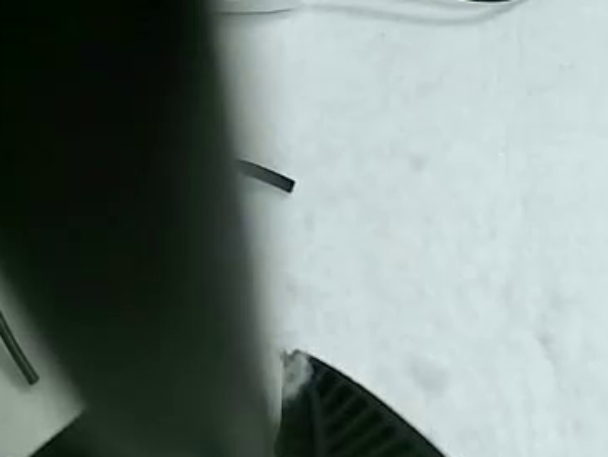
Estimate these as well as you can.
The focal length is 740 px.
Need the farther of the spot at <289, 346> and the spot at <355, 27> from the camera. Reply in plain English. The spot at <355, 27> is further away.
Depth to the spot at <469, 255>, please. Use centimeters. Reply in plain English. I'd say 27.1 cm.
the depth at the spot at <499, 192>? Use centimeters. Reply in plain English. 28.6 cm, roughly.
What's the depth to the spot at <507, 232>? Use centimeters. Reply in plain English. It's about 27.8 cm away.
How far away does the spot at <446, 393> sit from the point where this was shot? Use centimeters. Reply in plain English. Maybe 24.6 cm.
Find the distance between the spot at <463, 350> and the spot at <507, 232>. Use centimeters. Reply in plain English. They're about 5.1 cm apart.
